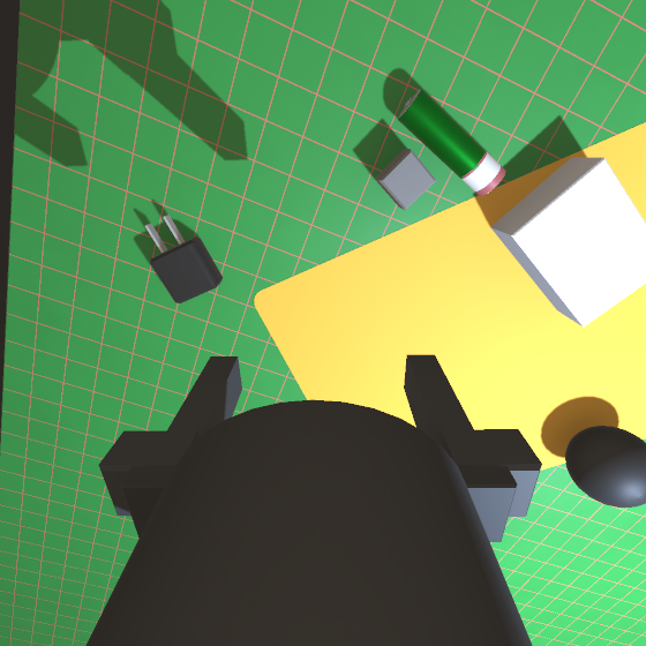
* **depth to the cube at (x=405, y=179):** 197 millimeters
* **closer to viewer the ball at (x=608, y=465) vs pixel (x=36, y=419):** The ball at (x=608, y=465)
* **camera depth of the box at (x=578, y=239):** 204 millimeters
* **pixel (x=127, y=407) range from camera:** 285 millimeters
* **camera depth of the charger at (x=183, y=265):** 220 millimeters
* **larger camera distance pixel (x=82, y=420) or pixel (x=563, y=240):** Pixel (x=82, y=420)
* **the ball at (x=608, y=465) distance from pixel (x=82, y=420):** 391 millimeters
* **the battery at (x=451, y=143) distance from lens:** 194 millimeters
